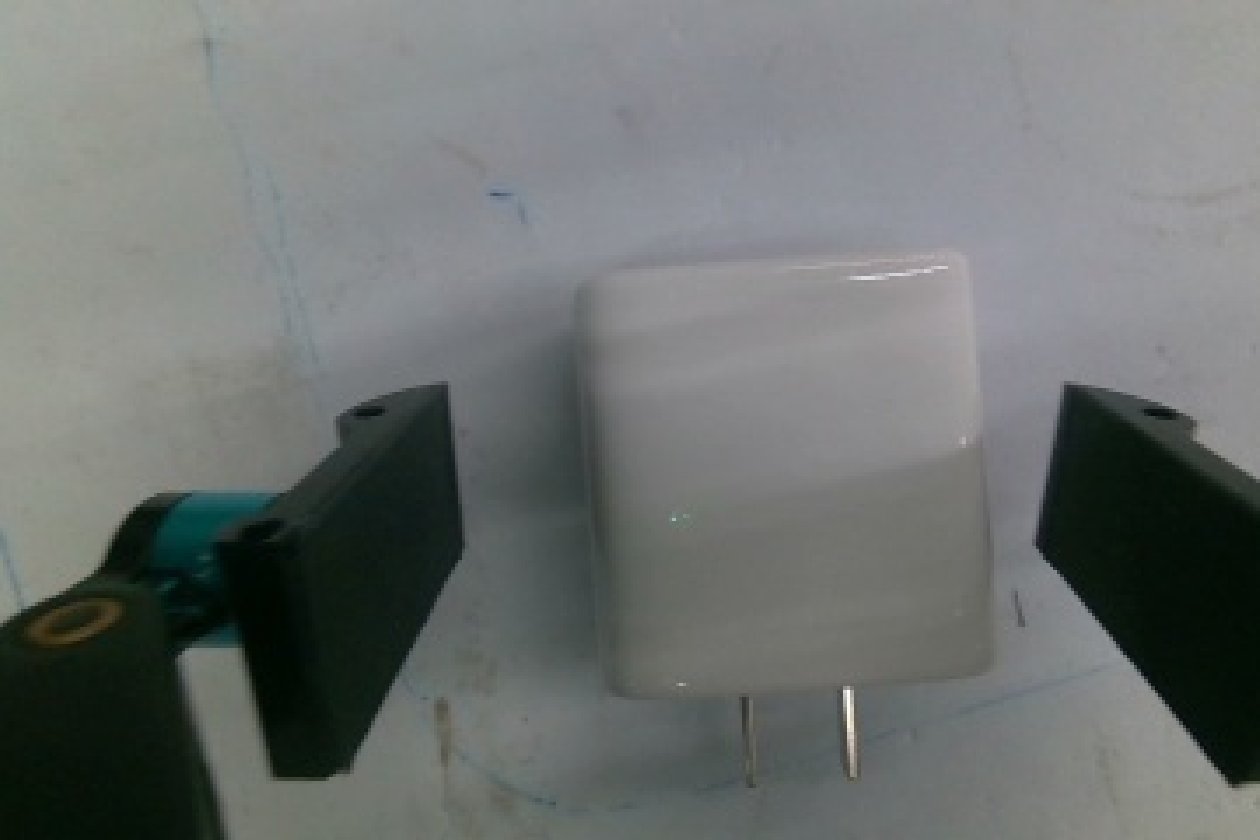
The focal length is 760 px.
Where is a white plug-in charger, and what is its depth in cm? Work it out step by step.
Pixel: (782, 393)
Endpoints: (771, 264), (800, 687)
Apparent span = √((800 - 771)² + (687 - 264)²) = 424 px
Physical span ≈ 4.8 cm
Depth = focal length · physical span / apparent span = 760 · 4.8 / 424 = 8.6 cm
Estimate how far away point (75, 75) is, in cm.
11.2
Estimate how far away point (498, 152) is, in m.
0.111
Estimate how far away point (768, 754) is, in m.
0.110
